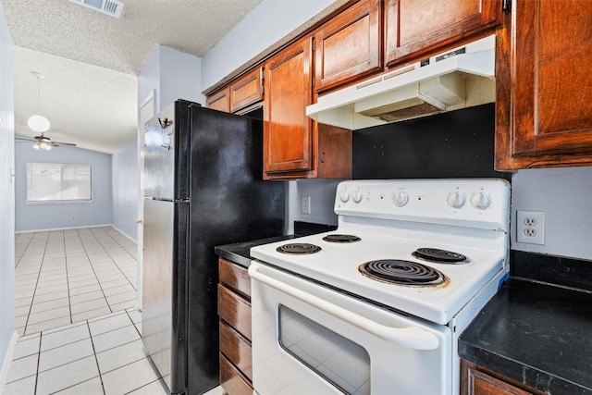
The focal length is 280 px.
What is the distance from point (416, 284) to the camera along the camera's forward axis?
0.74m

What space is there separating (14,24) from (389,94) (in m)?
2.72

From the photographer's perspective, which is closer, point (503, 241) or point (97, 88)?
point (503, 241)

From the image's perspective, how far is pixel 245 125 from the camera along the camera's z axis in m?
1.79

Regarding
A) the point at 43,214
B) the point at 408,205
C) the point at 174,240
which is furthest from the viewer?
the point at 43,214

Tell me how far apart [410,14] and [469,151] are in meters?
0.60

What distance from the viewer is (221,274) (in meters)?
1.57

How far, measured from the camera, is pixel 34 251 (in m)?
5.29

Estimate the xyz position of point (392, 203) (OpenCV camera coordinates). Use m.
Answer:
(0.46, 0.03, 1.32)

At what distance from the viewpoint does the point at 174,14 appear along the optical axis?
6.41 feet

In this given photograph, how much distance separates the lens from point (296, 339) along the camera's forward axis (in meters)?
0.99

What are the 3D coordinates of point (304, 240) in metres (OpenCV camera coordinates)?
(0.04, 0.22, 1.41)

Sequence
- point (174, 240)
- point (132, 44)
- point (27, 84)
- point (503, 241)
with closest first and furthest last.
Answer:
point (503, 241) < point (174, 240) < point (132, 44) < point (27, 84)

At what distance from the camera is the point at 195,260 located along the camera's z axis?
157 centimetres

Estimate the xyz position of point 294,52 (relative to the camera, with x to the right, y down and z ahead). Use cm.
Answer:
(-1, -81, 156)

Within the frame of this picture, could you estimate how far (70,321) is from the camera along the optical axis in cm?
253

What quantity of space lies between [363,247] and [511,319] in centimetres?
55

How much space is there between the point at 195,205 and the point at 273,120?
2.21ft

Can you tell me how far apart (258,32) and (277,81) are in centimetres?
45

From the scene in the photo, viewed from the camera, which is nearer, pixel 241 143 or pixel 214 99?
pixel 241 143

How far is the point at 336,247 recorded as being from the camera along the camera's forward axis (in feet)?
3.98

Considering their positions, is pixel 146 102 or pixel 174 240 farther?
pixel 146 102

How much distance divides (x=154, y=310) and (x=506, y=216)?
1.94 meters
